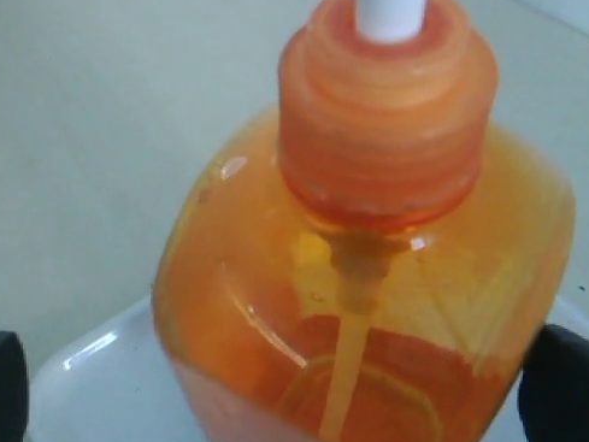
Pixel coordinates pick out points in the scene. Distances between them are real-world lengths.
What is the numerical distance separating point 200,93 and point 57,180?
0.420ft

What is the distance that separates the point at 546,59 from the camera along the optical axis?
472mm

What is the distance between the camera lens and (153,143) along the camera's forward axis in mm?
425

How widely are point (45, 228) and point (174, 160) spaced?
96 millimetres

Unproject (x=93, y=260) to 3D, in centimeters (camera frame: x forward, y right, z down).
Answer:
(36.0, -12.3, 2.4)

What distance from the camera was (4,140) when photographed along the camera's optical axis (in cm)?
43.1

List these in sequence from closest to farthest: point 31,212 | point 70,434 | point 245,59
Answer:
point 70,434, point 31,212, point 245,59

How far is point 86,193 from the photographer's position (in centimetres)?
39.5

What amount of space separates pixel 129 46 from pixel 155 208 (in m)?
0.192

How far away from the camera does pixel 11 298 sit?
0.344 m

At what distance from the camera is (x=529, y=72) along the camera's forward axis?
0.463 metres

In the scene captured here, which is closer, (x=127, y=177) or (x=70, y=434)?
(x=70, y=434)

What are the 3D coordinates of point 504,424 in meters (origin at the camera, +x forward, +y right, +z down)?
(0.289, 0.099, 0.097)

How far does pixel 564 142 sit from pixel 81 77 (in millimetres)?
368

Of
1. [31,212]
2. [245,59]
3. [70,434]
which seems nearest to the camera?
[70,434]

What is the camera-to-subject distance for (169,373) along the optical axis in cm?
31.1

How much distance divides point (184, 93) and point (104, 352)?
0.223 metres

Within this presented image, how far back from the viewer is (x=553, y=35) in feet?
1.618

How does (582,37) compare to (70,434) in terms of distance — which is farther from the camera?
(582,37)

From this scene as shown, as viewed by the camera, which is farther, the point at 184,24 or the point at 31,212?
the point at 184,24

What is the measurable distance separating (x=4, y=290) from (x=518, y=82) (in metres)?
0.385

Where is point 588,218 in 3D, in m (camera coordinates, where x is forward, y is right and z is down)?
(0.370, 0.178, -0.002)

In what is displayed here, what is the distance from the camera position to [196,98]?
457mm
